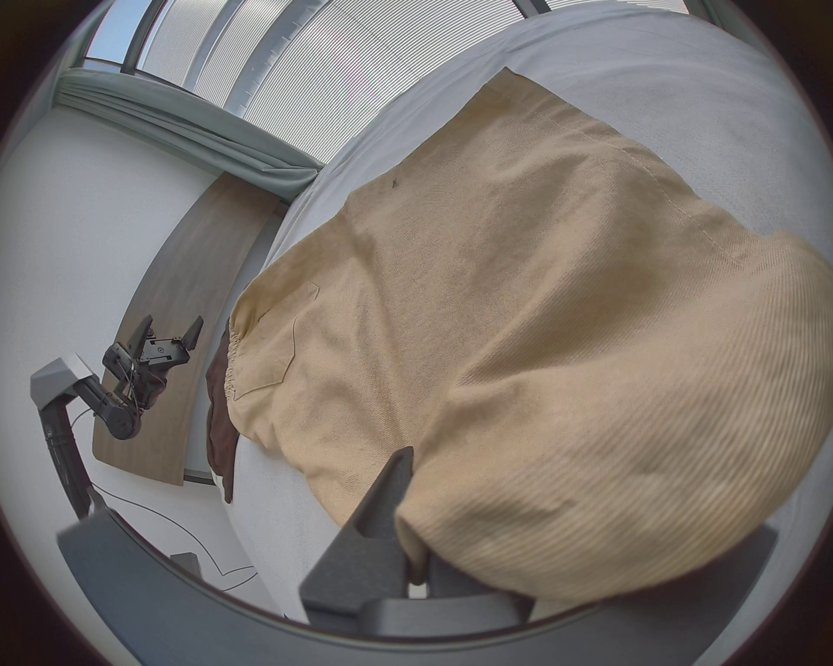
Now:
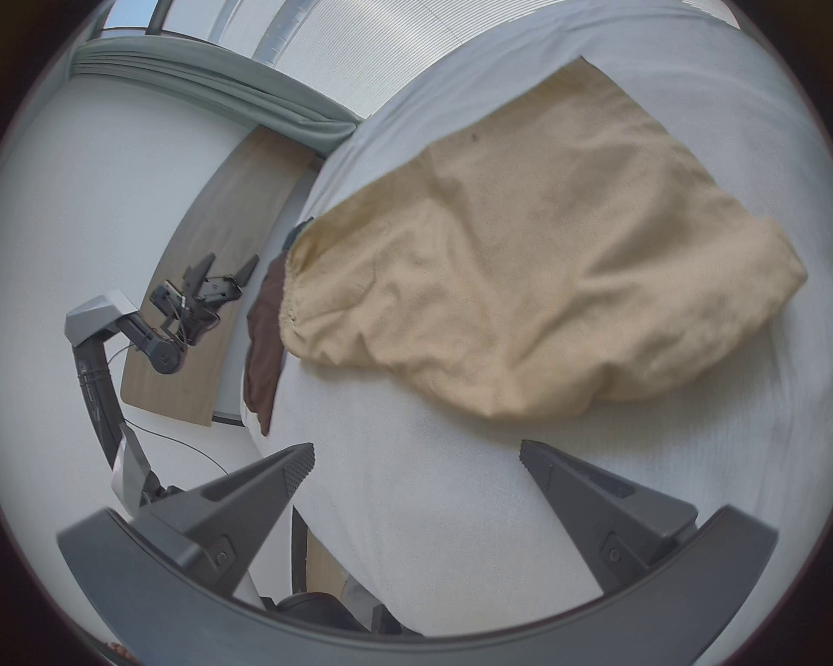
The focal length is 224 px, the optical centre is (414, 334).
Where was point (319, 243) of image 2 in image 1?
[257, 307]
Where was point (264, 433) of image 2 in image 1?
[228, 500]
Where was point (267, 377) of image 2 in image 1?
[224, 442]
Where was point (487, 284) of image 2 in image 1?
[395, 373]
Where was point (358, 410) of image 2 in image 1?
[291, 498]
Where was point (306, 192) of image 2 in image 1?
[270, 240]
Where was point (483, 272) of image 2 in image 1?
[392, 356]
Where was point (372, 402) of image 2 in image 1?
[301, 493]
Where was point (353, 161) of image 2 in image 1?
[307, 210]
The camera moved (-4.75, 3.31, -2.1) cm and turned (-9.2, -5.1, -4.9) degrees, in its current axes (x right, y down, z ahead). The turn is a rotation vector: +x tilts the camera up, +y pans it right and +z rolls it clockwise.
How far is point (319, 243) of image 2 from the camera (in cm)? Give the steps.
Match in image 1: (257, 307)
Lens distortion: too large to triangulate
Estimated depth ≈ 30.3 cm
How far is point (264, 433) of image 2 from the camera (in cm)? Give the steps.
Match in image 1: (228, 500)
Lens distortion: too large to triangulate
Estimated depth ≈ 39.0 cm
